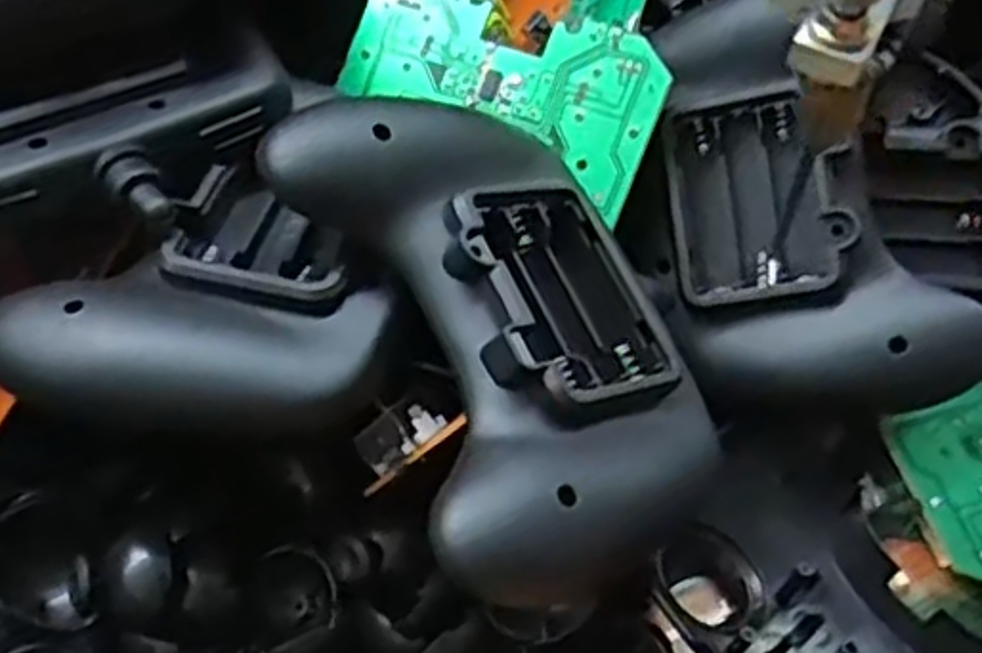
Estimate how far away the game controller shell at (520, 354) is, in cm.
25.7
